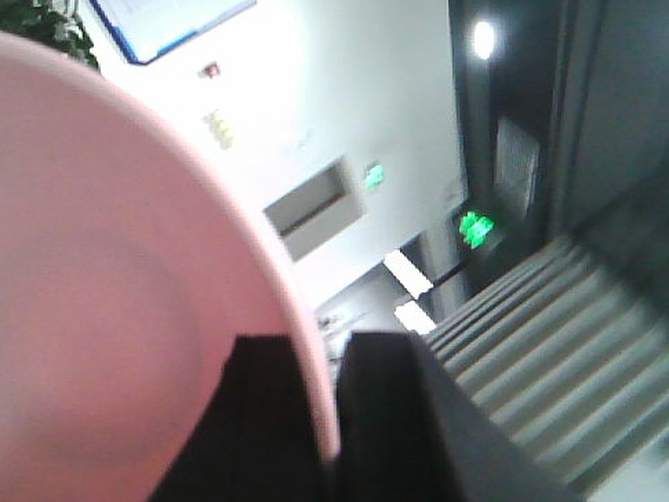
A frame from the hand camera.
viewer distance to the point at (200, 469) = 0.085 metres
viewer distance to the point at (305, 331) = 0.103 metres
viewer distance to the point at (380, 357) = 0.109 metres
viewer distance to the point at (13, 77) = 0.105 metres
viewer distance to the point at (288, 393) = 0.100 metres
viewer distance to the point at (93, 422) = 0.165 metres
